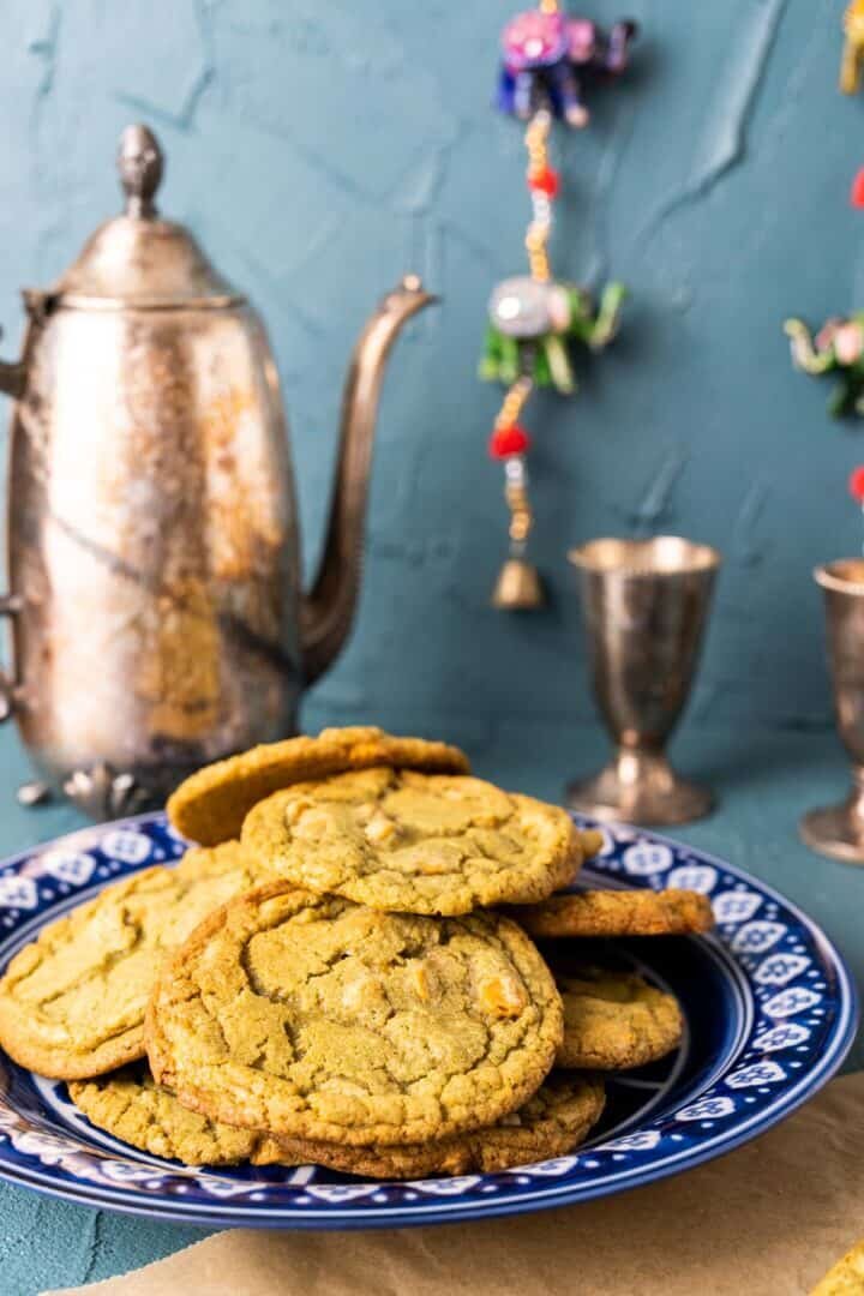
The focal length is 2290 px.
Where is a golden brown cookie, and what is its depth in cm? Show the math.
Location: (353, 1020)
Edge pixels: (147, 1017), (558, 1027)
Apparent span = √((558 − 147)² + (1027 − 1017)²) = 411 px
True span ≈ 8.9 cm
Distance = focal length × true span ÷ apparent span = 2290 × 8.9 ÷ 411 = 49.6 cm
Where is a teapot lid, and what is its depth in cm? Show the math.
Location: (142, 247)
Edge pixels: (129, 126), (148, 307)
Apparent span = √((148 − 129)² + (307 − 126)²) = 182 px
True span ≈ 5.0 cm
Distance = focal length × true span ÷ apparent span = 2290 × 5.0 ÷ 182 = 62.9 cm
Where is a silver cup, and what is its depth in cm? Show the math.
Location: (642, 670)
Edge pixels: (637, 821), (648, 540)
Apparent span = √((648 − 637)² + (821 − 540)²) = 281 px
True span ≈ 8.3 cm
Distance = focal length × true span ÷ apparent span = 2290 × 8.3 ÷ 281 = 67.6 cm
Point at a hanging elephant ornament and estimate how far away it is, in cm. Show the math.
Location: (545, 330)
Edge pixels: (481, 359), (625, 294)
Apparent span = √((625 − 481)² + (359 − 294)²) = 158 px
True span ≈ 5.0 cm
Distance = focal length × true span ÷ apparent span = 2290 × 5.0 ÷ 158 = 72.5 cm
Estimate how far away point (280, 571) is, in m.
0.657
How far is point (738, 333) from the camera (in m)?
0.717
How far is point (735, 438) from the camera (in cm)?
72.8
